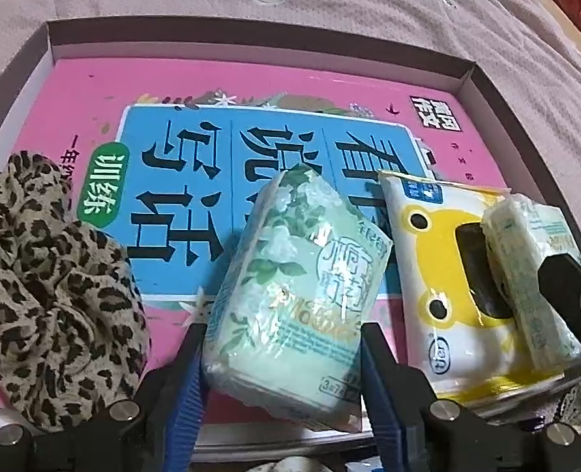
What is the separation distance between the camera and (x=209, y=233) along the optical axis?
0.165m

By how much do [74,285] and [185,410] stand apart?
0.193 ft

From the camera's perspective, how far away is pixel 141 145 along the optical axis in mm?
185

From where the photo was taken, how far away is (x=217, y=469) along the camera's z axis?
9.6 centimetres

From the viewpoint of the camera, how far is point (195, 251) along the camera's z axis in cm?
15.9

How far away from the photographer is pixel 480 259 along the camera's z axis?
168 millimetres

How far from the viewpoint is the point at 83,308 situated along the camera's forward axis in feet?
0.371

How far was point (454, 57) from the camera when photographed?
253 mm

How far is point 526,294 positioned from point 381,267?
0.234 feet

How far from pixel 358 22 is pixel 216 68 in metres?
0.132

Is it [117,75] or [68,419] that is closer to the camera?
[68,419]

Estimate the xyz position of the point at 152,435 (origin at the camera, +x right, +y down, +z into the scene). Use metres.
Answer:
(-0.028, 0.040, 0.070)

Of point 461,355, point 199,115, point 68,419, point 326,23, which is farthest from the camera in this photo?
point 326,23

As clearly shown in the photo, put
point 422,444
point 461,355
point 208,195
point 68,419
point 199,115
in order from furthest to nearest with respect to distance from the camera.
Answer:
point 199,115, point 208,195, point 461,355, point 68,419, point 422,444

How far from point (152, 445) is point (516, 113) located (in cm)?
32.9

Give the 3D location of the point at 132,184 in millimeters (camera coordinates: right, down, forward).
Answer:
(-72, -23, 171)

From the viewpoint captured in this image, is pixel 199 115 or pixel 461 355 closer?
pixel 461 355

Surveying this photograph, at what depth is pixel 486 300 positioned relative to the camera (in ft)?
0.511

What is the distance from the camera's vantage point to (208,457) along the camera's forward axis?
92 mm

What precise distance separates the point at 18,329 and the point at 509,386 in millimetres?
177

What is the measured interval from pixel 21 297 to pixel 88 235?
0.034m

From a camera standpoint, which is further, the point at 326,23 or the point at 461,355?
the point at 326,23

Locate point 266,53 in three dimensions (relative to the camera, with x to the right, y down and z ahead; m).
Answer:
(-0.015, -0.116, 0.235)
